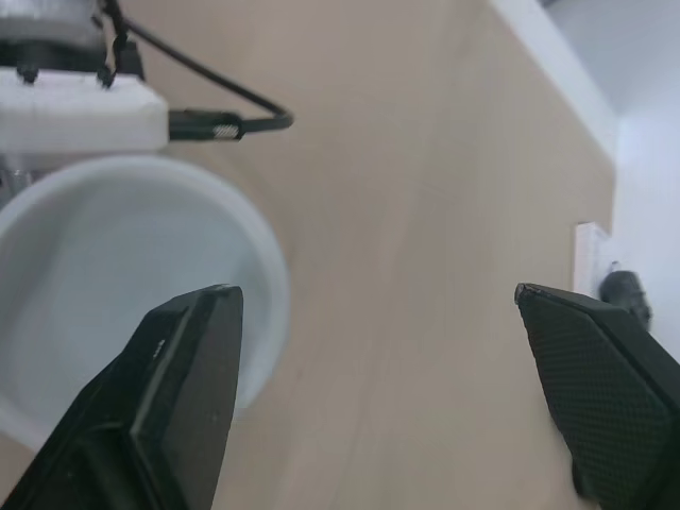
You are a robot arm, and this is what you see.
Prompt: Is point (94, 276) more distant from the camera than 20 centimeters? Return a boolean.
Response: False

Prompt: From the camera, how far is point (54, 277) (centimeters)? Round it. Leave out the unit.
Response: 9

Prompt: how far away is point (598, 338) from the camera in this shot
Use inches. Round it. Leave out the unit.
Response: 3

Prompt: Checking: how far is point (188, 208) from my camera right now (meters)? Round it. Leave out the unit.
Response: 0.10

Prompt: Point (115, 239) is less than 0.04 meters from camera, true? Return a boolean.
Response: False

